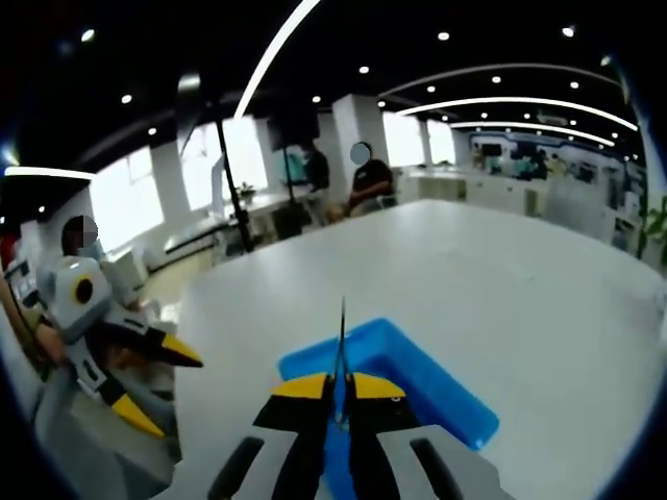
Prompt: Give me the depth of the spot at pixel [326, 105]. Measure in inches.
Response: 142 inches

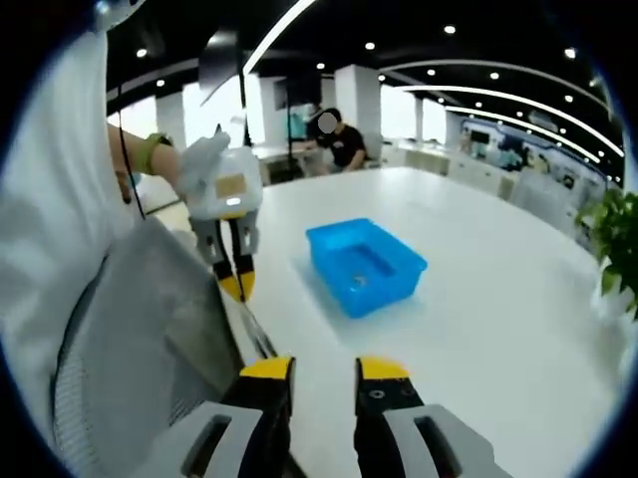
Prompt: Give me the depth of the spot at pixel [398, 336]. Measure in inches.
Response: 9 inches

